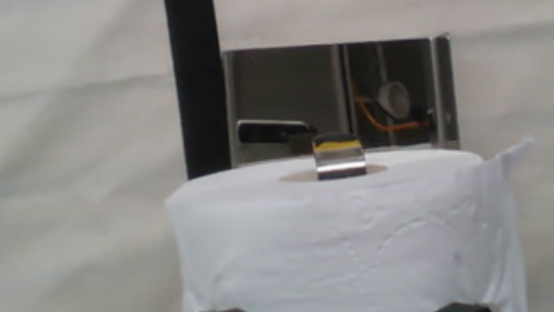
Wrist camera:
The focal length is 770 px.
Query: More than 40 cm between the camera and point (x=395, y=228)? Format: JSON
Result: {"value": false}
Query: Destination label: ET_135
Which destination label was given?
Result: ET_135
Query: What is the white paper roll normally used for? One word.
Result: Wiping
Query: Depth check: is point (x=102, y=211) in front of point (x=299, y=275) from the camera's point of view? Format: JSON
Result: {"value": false}
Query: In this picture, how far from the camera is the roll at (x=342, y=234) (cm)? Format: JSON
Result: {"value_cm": 19.9}
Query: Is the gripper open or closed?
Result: It looks open
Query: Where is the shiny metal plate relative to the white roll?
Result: The shiny metal plate is behind the white roll.
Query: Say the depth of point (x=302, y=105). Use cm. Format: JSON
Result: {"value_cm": 34.3}
